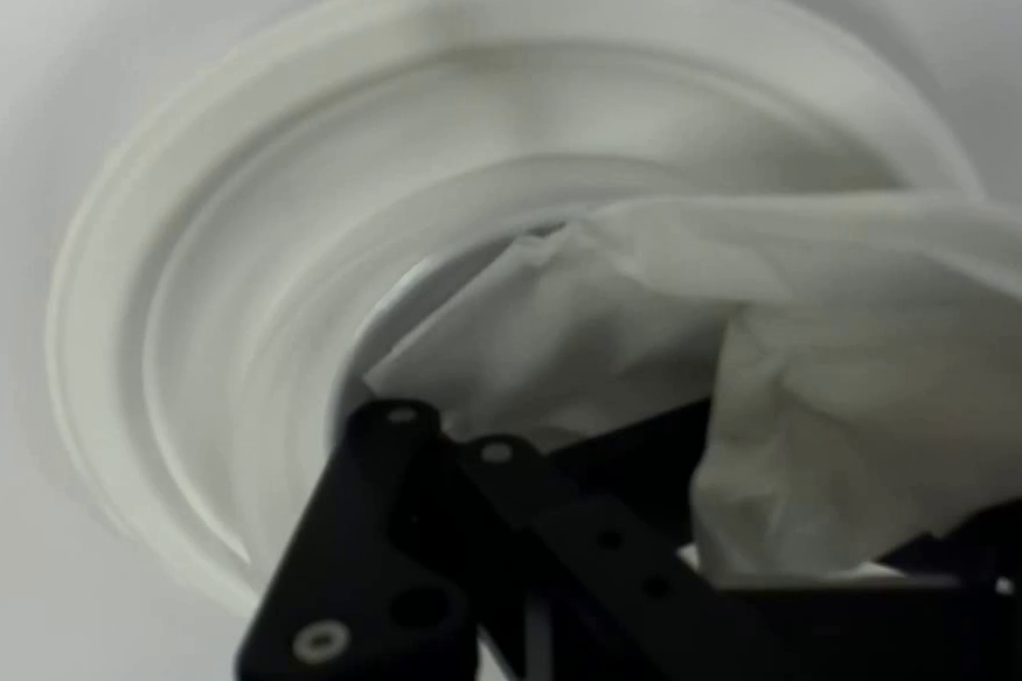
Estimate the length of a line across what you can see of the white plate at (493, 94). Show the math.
Actual span ~ 14.0 cm
Edge pixels: (60, 431), (801, 10)
Span in the image = sqrt((801 - 60)**2 + (431 - 10)**2) = 852 px
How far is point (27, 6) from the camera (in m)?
0.11
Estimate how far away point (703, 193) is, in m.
0.14
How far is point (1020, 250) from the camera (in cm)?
13.1
